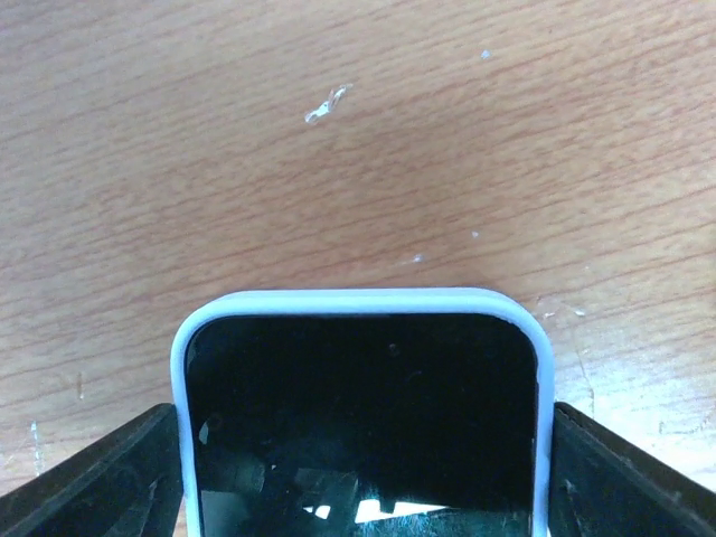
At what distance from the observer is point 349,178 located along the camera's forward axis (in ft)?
0.29

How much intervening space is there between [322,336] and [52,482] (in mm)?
47

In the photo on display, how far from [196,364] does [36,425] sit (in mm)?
50

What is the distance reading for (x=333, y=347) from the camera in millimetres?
86

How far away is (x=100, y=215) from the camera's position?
9.4 cm

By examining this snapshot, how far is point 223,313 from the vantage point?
8.8cm

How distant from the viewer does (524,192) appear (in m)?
0.09

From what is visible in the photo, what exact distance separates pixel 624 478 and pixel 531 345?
2.7 centimetres

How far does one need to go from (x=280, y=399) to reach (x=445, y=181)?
55mm

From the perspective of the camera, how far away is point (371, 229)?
0.09 m

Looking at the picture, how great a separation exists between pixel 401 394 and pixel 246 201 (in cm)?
5.0

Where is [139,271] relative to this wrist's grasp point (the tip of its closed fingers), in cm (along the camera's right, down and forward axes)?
(-4.9, -3.4, 0.1)

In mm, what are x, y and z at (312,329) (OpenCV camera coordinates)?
(-8, 12, 86)

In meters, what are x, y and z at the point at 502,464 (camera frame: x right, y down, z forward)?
(0.030, 0.039, 0.087)

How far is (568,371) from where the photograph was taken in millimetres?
94

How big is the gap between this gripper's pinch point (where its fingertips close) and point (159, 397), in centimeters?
4.7

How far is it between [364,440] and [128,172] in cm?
7.4

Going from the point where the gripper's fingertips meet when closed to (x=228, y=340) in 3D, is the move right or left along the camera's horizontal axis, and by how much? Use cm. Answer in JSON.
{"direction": "left", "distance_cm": 2.7}

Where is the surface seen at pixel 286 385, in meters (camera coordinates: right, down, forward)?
(-0.013, 0.023, 0.088)

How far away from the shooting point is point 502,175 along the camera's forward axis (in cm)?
8.8

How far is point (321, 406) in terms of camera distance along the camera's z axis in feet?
0.29
